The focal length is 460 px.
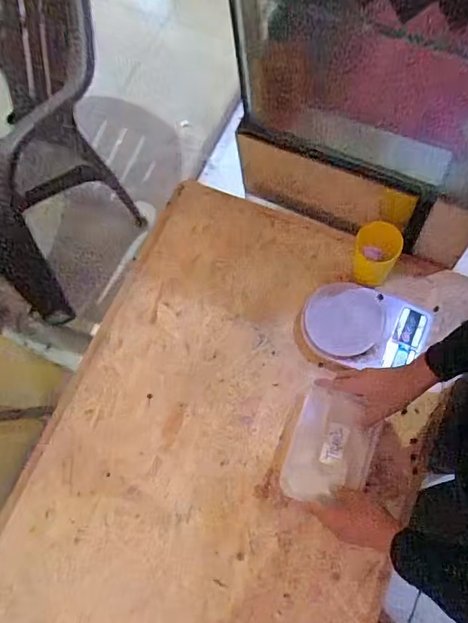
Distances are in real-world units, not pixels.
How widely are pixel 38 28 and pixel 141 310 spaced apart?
1.531m

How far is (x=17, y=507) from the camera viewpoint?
0.705 meters

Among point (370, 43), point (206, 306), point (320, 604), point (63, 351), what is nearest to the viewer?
point (320, 604)

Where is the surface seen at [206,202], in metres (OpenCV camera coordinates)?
(-0.041, -0.185, 0.876)

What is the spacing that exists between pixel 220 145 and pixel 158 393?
1252 mm

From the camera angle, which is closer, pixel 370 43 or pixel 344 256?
pixel 370 43

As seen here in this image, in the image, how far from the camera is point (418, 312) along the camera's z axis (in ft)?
2.367

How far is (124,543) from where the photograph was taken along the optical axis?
665 millimetres

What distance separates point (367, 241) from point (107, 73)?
161.4cm

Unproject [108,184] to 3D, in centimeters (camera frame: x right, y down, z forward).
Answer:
(-37.6, -37.5, 155.9)

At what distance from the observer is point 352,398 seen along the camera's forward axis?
0.662 metres

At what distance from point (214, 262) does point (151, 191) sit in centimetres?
102.4

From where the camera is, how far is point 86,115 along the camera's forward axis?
190.2 cm

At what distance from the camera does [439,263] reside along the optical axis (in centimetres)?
76.5

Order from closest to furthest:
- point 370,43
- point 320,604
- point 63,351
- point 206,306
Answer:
1. point 320,604
2. point 370,43
3. point 206,306
4. point 63,351

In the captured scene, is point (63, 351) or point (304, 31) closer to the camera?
point (304, 31)

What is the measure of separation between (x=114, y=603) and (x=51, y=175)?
112.7cm

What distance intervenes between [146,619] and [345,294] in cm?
58.1

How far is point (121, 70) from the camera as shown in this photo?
1922 mm

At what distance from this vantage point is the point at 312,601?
59.0 centimetres

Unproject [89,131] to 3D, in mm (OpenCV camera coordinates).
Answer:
(-523, -648, 1927)

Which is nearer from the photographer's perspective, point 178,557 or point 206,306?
point 178,557

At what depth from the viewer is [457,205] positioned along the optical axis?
66.5 centimetres
